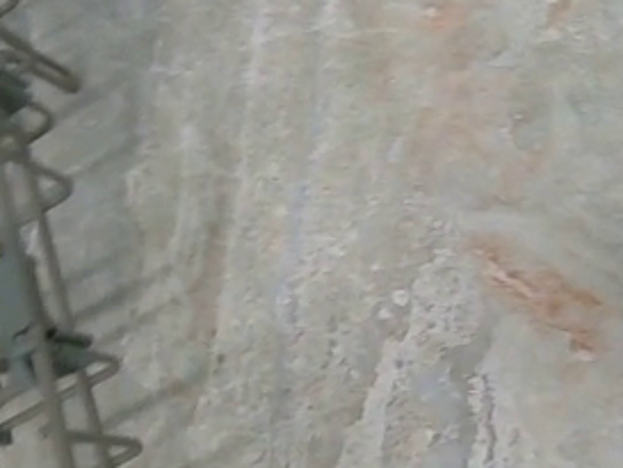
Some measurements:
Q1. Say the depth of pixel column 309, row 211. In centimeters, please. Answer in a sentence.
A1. The camera sees pixel column 309, row 211 at a depth of 33.0 centimeters.

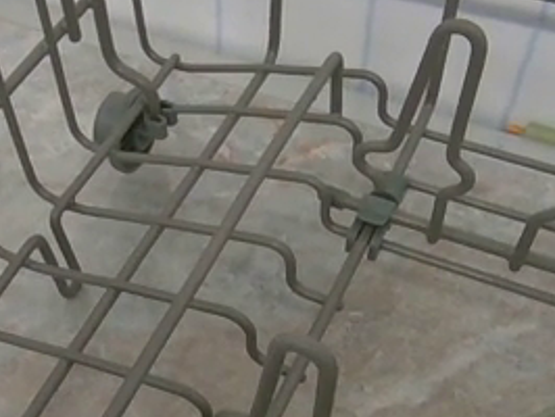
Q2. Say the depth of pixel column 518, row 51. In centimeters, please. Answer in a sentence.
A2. The camera sees pixel column 518, row 51 at a depth of 37.6 centimeters.

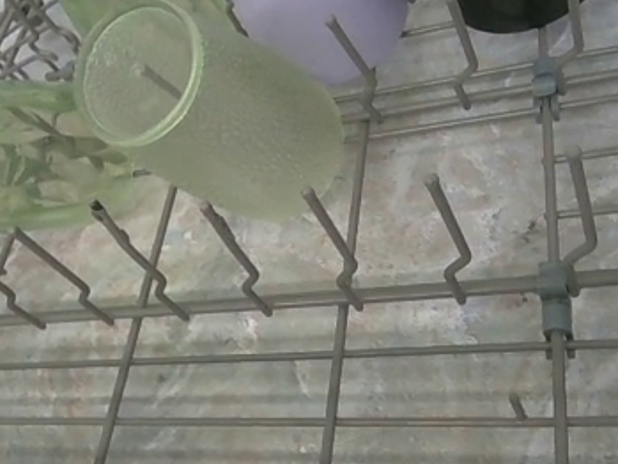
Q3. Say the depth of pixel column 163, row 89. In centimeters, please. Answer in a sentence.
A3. The camera sees pixel column 163, row 89 at a depth of 25.8 centimeters.

